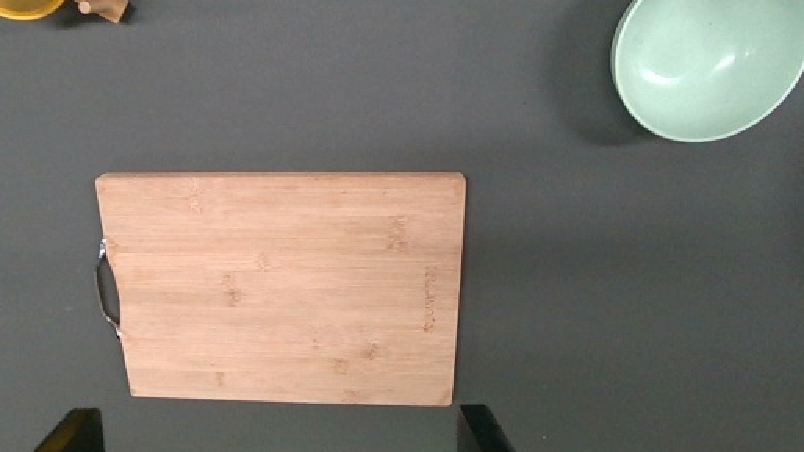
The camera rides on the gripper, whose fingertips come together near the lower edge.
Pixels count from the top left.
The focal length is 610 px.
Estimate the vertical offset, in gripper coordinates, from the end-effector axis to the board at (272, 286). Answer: down 4.0 cm
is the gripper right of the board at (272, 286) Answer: yes
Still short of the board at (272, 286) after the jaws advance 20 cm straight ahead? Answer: yes
